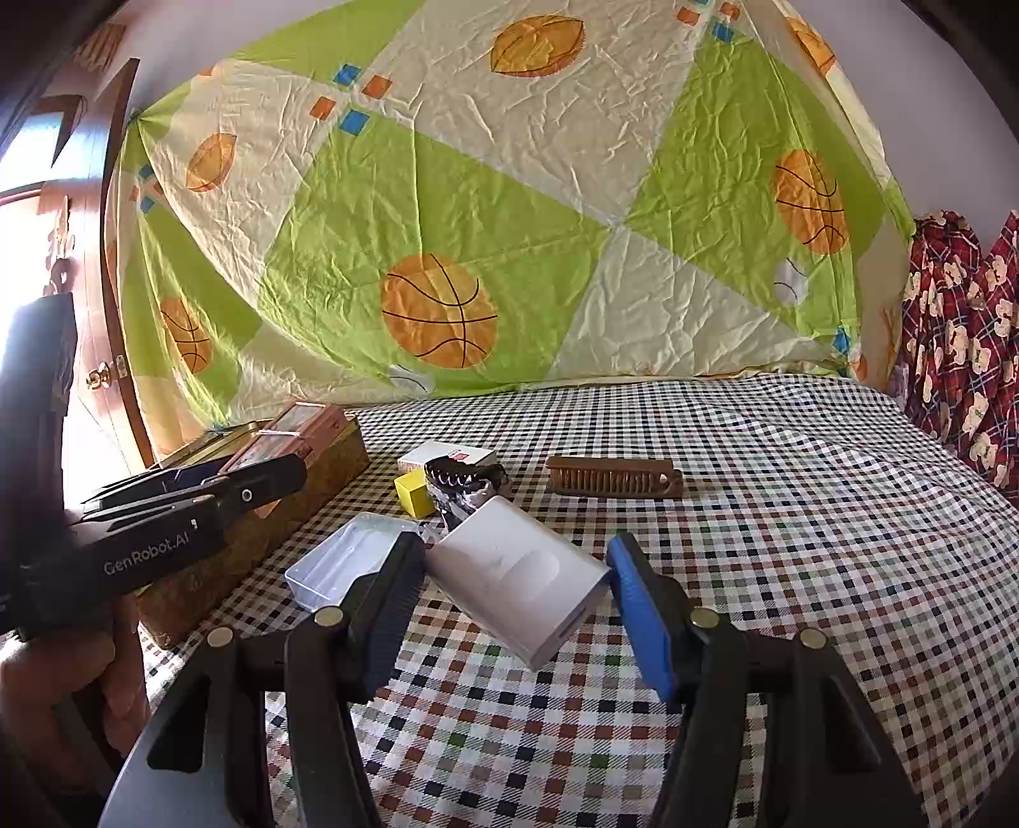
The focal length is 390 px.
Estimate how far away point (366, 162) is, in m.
0.40
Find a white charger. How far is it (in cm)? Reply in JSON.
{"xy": [521, 582], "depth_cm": 10.4}
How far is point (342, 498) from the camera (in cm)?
31.8
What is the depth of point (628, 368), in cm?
48.9
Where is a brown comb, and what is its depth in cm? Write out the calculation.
Location: (571, 476)
Edges: (549, 475), (682, 480)
Span in pixels = √((682 - 549)² + (480 - 475)²) = 133 px
Real span ≈ 9.4 cm
Distance = focal length · real span / span in pixels = 390 · 9.4 / 133 = 27.6 cm
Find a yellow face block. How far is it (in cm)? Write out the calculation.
Location: (412, 493)
Edges: (407, 473), (421, 518)
Span in pixels = √((421 - 407)² + (518 - 473)²) = 47 px
Real span ≈ 3.5 cm
Distance = focal length · real span / span in pixels = 390 · 3.5 / 47 = 29.0 cm
